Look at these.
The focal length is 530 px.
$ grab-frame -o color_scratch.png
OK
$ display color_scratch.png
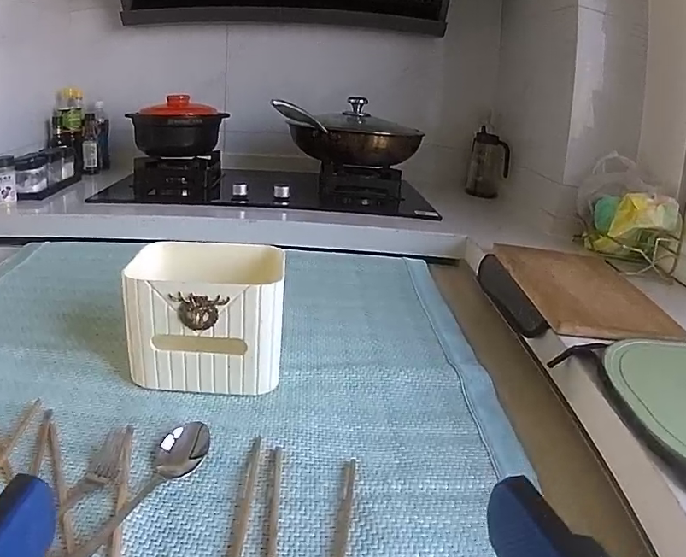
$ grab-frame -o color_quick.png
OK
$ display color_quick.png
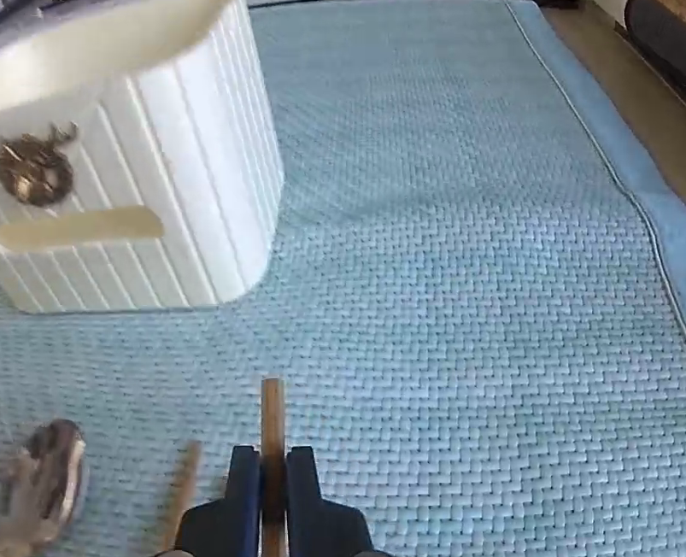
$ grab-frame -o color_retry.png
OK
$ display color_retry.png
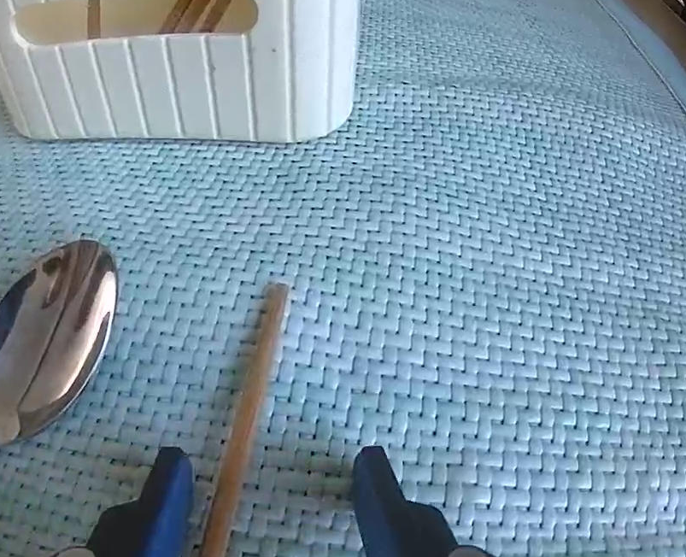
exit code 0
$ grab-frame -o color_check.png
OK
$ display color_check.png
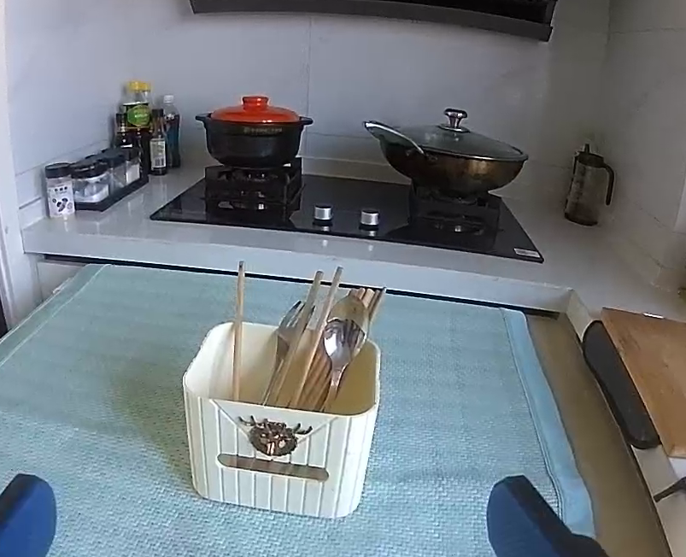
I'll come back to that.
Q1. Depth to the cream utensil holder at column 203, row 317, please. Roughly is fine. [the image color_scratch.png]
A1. About 484 millimeters

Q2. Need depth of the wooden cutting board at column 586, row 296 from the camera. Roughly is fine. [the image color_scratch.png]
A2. About 673 millimeters

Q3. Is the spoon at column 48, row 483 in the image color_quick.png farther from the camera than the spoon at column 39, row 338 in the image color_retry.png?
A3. Yep

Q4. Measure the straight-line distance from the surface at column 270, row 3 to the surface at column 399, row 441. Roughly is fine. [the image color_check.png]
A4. About 1045 millimeters

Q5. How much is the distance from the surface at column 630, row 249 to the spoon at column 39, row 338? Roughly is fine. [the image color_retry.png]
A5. About 203 millimeters

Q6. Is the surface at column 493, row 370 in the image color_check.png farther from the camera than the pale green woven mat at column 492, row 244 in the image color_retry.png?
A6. Yep

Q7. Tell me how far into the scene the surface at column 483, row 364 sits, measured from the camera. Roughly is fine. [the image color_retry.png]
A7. About 145 millimeters

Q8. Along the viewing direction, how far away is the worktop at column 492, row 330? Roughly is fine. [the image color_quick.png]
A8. About 226 millimeters

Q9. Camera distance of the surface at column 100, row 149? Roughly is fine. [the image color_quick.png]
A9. About 177 millimeters

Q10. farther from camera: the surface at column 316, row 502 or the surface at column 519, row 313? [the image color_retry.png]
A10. The surface at column 519, row 313

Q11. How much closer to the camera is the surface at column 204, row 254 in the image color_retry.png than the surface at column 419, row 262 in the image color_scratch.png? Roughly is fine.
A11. 791 millimeters

